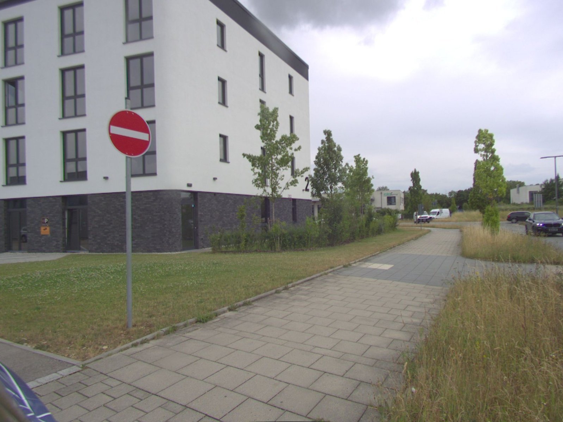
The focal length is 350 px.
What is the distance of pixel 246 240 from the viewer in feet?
47.7

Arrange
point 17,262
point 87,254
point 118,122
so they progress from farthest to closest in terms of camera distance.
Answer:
point 87,254
point 17,262
point 118,122

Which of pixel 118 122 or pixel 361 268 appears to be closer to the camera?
pixel 118 122

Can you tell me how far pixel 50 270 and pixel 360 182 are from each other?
2158 cm

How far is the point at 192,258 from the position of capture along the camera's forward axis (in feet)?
43.0

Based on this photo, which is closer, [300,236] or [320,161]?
[300,236]

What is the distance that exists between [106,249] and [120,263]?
5.63 meters

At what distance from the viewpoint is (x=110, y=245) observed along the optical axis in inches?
687

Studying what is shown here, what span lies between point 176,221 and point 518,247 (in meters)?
14.6

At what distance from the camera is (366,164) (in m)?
27.9

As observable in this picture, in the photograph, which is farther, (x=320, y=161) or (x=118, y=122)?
(x=320, y=161)

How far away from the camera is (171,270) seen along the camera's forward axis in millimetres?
9781

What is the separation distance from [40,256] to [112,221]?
428 cm

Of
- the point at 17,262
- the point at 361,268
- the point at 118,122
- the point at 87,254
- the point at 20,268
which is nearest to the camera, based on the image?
the point at 118,122

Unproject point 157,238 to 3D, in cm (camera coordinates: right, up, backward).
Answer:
(-577, -126, -1662)

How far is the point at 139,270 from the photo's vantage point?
1021 centimetres

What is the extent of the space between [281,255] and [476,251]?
6771 millimetres

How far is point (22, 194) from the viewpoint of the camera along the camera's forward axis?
63.4 ft

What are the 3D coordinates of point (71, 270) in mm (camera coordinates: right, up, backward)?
(-6353, -1772, -10909)

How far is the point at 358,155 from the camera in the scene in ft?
93.1

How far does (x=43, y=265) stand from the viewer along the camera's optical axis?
44.0ft

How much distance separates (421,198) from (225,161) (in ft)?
114

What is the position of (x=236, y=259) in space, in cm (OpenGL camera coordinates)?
(-155, -161, -1220)
